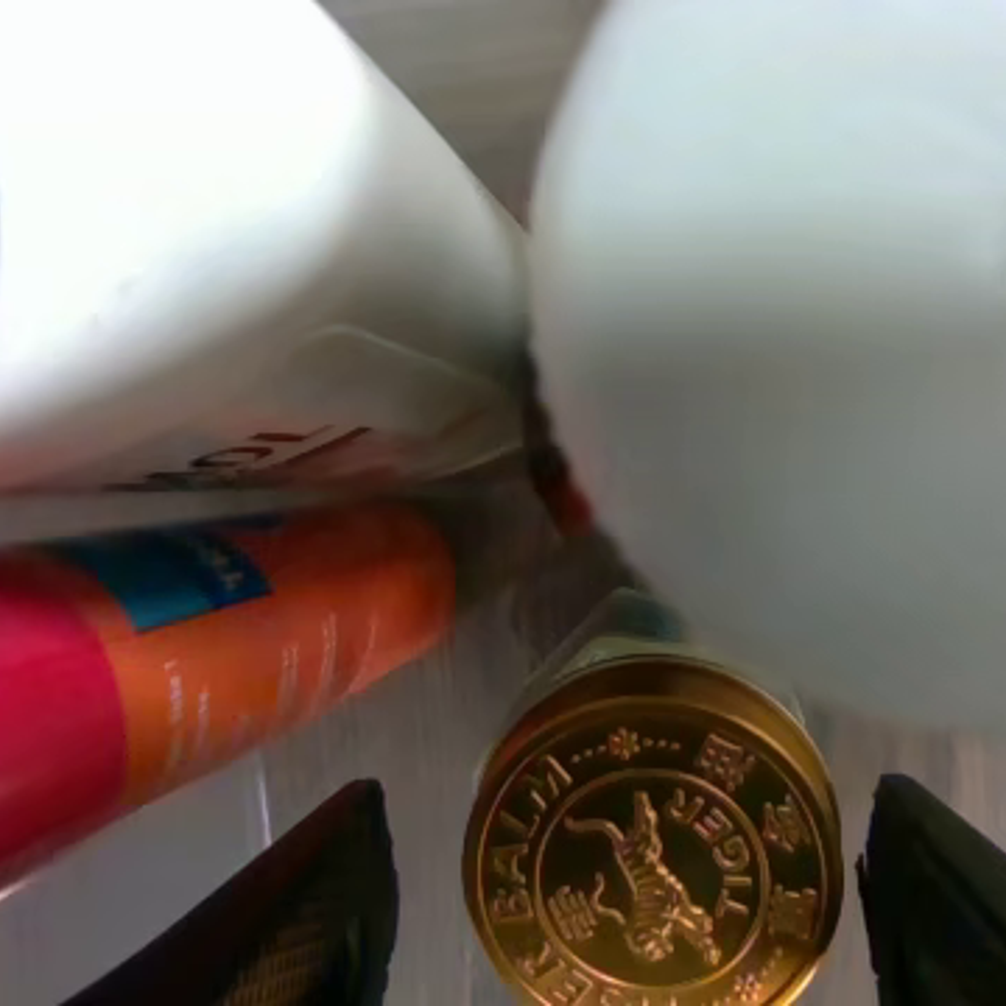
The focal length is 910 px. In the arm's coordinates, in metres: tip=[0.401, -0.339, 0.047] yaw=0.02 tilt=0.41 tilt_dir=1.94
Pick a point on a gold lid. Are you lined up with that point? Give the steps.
Gold lid: pixel (655, 862)
Going straight down, the gripper lands at: (628, 826)
Gap right in the picture: about 0.004 m
Gap up in the picture: about -0.001 m
Picture right, in the arm's axes = (cos(yaw), sin(yaw)) = (cos(0.02), sin(0.02)) = (1.000, 0.020)
Picture up, in the arm's axes = (-sin(yaw), cos(yaw)) = (-0.020, 1.000)
Move = gap right * picture right + gap up * picture up = 0.004 * (1.000, 0.020) + (-0.001) * (-0.020, 1.000) = (0.004, -0.001) m
Goal = tip + move = (0.401, -0.339) + (0.004, -0.001) = (0.405, -0.340) m
Distance to move = sqrt(0.004^2 + (-0.001)^2) = 0.004 m
Lined up (within 0.02 m)? 0.004 < 0.02, so yes
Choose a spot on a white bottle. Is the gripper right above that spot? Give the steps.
White bottle: pixel (135, 252)
Going straight down, the gripper lands at: (628, 826)
Gap right in the picture: about -0.020 m
Gap up in the picture: about 0.050 m
Picture right, in the arm's axes = (cos(yaw), sin(yaw)) = (cos(0.02), sin(0.02)) = (1.000, 0.020)
Picture up, in the arm's axes = (-sin(yaw), cos(yaw)) = (-0.020, 1.000)
Move = gap right * picture right + gap up * picture up = -0.020 * (1.000, 0.020) + 0.050 * (-0.020, 1.000) = (-0.021, 0.050) m
Goal = tip + move = (0.401, -0.339) + (-0.021, 0.050) = (0.380, -0.289) m
Distance to move = sqrt((-0.021)^2 + 0.050^2) = 0.054 m
Lined up (within 0.02 m)? 0.054 >= 0.02, so no
